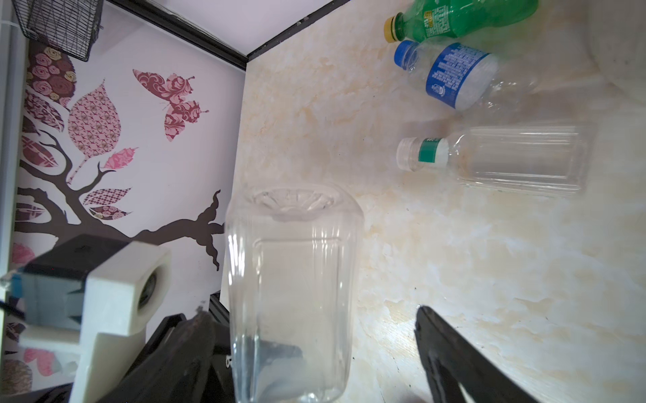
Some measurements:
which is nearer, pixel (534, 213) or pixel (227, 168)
pixel (534, 213)
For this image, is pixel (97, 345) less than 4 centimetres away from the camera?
no
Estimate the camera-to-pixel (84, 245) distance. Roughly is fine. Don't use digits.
eleven centimetres
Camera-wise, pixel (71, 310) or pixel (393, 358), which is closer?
pixel (71, 310)
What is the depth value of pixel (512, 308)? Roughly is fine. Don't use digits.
twenty-four centimetres
